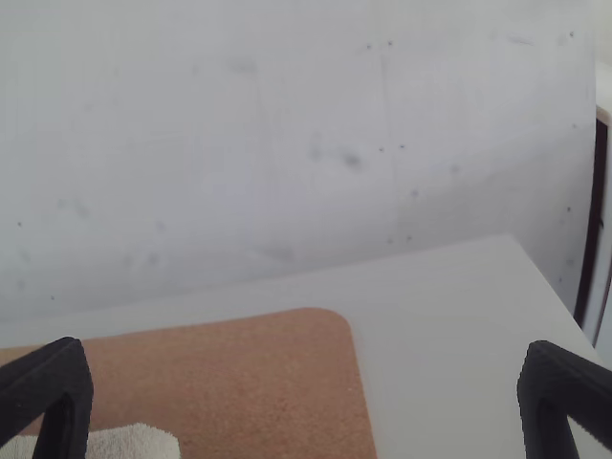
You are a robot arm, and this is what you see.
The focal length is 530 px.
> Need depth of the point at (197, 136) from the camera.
The point at (197, 136) is at a depth of 0.729m.
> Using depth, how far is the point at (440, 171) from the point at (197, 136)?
distance from the point at (440, 171) to the point at (197, 136) is roughly 0.375m
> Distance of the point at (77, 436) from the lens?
The camera's distance to the point at (77, 436) comes out to 0.089m.
